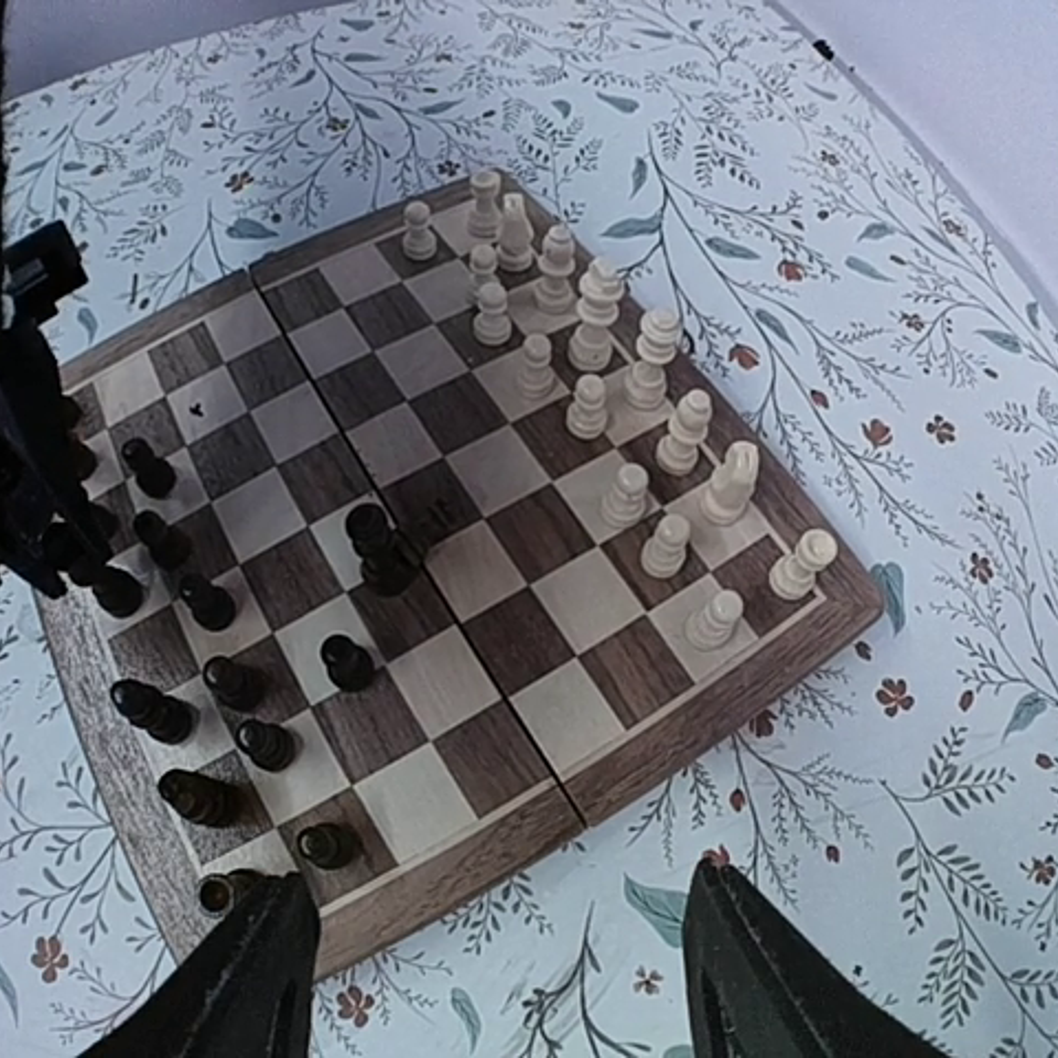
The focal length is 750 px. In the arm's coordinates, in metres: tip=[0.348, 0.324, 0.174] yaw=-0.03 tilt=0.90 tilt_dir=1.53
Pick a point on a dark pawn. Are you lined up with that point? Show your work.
Dark pawn: at (146, 706)
Going straight down, the gripper lands at: (490, 889)
Offset right in the image ≈ -0.107 m
Offset up in the image ≈ 0.052 m
Image right, in the arm's axes = (cos(yaw), sin(yaw)) = (cos(-0.03), sin(-0.03)) = (1.000, -0.030)
Image up, in the arm's axes = (-sin(yaw), cos(yaw)) = (0.030, 1.000)
Move = offset right × image right + offset up × image up = -0.107 × (1.000, -0.030) + 0.052 × (0.030, 1.000) = (-0.105, 0.055) m
Target = tip + move = (0.348, 0.324) + (-0.105, 0.055) = (0.243, 0.379) m
Distance to move = √((-0.105)² + 0.055²) = 0.119 m
Lined up (within 0.02 m)? 0.119 ≥ 0.02, so no
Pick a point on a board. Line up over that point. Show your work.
Board: at (322, 384)
Going straight down, the gripper lands at: (490, 889)
Offset right in the image ≈ -0.066 m
Offset up in the image ≈ 0.194 m
Image right, in the arm's axes = (cos(yaw), sin(yaw)) = (cos(-0.03), sin(-0.03)) = (1.000, -0.030)
Image up, in the arm's axes = (-sin(yaw), cos(yaw)) = (0.030, 1.000)
Move = offset right × image right + offset up × image up = -0.066 × (1.000, -0.030) + 0.194 × (0.030, 1.000) = (-0.060, 0.196) m
Target = tip + move = (0.348, 0.324) + (-0.060, 0.196) = (0.288, 0.520) m
Distance to move = √((-0.060)² + 0.196²) = 0.205 m
Lined up before the move (within 0.02 m)? 0.205 ≥ 0.02, so no
